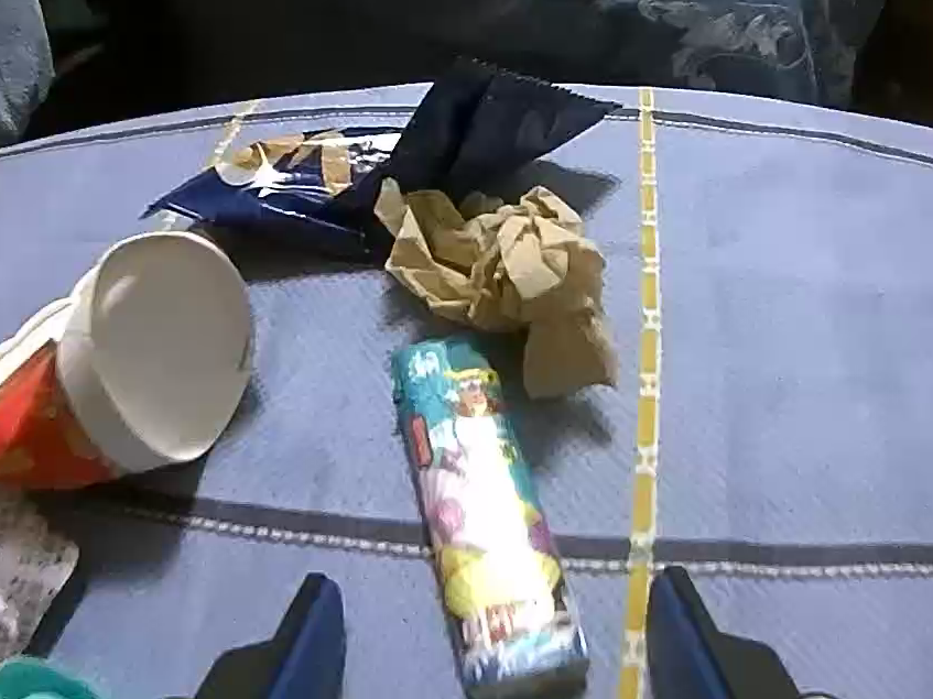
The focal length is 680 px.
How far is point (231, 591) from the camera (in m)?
0.131
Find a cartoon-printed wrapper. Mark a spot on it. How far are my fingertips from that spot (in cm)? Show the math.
Where the fingertips would meet: at (505, 600), depth ~ 12.9 cm
Cartoon-printed wrapper: at (487, 519), depth ~ 12.8 cm
Forward = object depth - fingertip depth = 12.8 - 12.9 = -0.1 cm
Right of the fingertips ~ -0.3 cm
Down from the fingertips ~ -1.7 cm
Total distance = sqrt(forward**2 + right**2 + down**2) = sqrt((-0.1)**2 + (-0.3)**2 + (-1.7)**2) = 1.7 cm
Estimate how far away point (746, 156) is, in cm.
21.1
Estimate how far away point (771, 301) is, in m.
0.171
